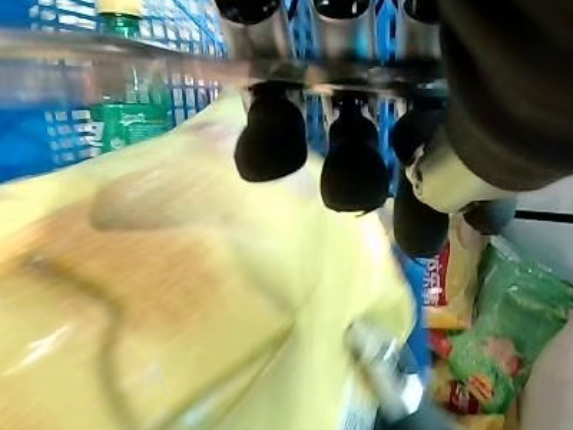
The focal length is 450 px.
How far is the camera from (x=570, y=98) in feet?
0.18

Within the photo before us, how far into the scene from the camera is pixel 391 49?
0.373 ft

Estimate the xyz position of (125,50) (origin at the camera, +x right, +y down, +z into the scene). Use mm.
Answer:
(-39, -40, 119)

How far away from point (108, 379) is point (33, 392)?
2.3 cm

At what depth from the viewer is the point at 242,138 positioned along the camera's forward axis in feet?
0.41

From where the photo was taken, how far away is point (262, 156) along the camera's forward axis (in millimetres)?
123

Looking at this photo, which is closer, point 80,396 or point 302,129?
point 302,129

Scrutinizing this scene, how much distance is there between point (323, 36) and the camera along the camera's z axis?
11.1 cm

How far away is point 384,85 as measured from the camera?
0.381 feet

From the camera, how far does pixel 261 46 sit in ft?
0.37

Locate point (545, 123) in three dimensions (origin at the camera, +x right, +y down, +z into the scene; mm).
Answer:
(37, -13, 61)

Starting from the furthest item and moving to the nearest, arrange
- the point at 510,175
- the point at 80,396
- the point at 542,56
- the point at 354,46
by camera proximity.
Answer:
the point at 80,396
the point at 354,46
the point at 510,175
the point at 542,56

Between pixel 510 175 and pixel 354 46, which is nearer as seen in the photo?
pixel 510 175

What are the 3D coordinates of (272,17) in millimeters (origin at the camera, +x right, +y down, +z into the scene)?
(-3, -46, 108)

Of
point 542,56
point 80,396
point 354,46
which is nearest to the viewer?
point 542,56

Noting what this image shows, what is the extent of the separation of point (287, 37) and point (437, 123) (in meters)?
0.04

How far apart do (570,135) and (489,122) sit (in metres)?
0.01

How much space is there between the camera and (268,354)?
20.5cm

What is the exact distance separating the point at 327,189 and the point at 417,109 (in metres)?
0.03

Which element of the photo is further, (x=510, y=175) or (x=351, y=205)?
(x=351, y=205)

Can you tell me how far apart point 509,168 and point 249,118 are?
0.237 feet

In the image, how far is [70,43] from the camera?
0.12 meters

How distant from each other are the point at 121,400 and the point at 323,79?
0.462 feet
